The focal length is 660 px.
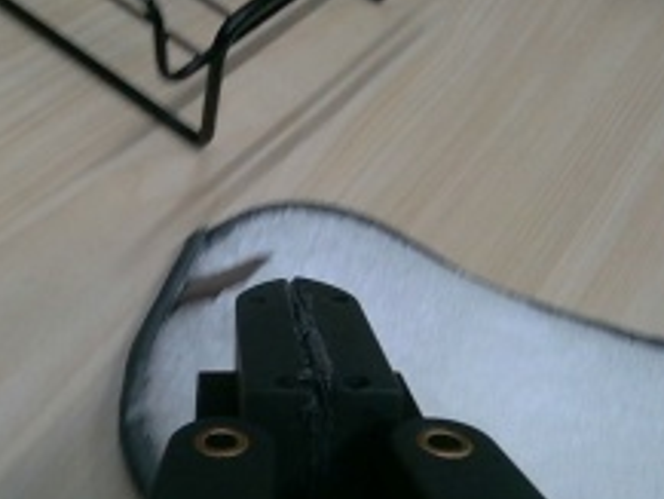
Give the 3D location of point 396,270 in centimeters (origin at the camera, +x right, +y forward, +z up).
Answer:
(1.7, 18.7, -0.6)

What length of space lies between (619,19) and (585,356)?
0.171m

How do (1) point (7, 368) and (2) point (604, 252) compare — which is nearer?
(1) point (7, 368)

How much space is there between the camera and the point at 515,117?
24.4 cm

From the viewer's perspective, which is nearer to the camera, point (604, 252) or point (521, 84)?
point (604, 252)

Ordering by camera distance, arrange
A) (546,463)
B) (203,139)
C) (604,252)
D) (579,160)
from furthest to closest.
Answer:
(579,160) → (604,252) → (203,139) → (546,463)

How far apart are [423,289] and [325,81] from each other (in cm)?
8.5

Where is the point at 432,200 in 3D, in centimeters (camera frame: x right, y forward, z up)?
(3.0, 21.0, 1.5)

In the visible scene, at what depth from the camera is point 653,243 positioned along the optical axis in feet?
0.739

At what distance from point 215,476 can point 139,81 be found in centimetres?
16.8

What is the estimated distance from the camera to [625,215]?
0.753ft

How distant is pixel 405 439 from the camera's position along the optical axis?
0.074 metres

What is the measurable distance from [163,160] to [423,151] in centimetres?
8.4

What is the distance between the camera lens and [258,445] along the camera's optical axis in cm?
7.0

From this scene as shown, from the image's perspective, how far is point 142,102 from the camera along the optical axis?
0.199 metres

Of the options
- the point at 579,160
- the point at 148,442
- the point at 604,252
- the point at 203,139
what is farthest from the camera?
the point at 579,160

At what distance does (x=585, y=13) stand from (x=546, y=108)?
6.9 cm

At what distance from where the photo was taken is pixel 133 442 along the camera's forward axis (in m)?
0.140

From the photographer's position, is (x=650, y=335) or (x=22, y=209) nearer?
(x=22, y=209)

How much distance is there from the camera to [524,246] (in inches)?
8.25

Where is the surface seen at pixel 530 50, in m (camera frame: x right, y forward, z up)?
(0.073, 0.269, 0.075)

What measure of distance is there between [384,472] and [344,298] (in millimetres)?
39

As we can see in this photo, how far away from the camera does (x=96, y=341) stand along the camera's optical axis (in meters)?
0.154
